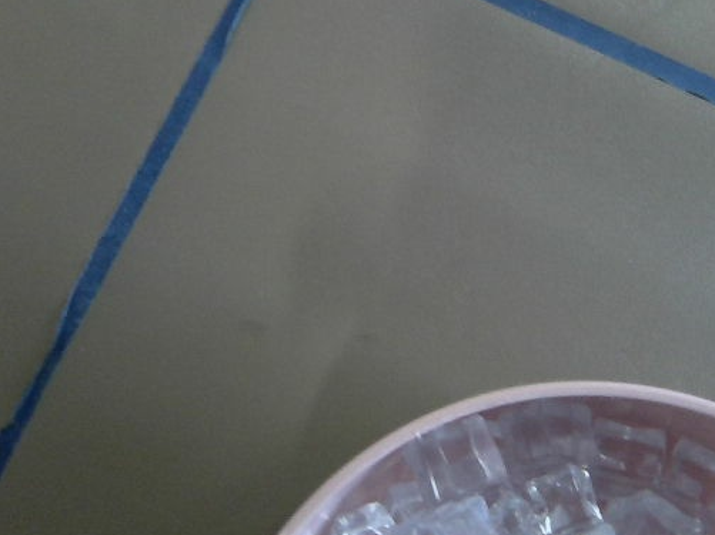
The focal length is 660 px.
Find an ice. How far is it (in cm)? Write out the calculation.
Position in the image: (455, 461)
Endpoints: (416, 479), (494, 443)
Apparent size = √((494 − 416)² + (479 − 443)²) = 86 px
True size ≈ 2.8 cm
Distance = focal length × true size ÷ apparent size = 660 × 2.8 ÷ 86 = 21.5 cm
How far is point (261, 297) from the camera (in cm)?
27.8
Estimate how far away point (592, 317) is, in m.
0.27
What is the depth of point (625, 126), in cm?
27.5
